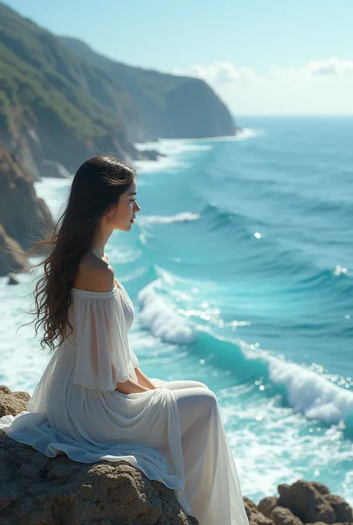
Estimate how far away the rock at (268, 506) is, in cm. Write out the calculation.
Edge pixels: (276, 497), (264, 515)
True size ≈ 27.1 cm
Apparent size = √((276 - 264)² + (515 - 497)²) = 22 px
Focal length ≈ 660 px
Distance from the camera = focal length × true size / apparent size = 660 × 27.1 / 22 = 813.0 cm
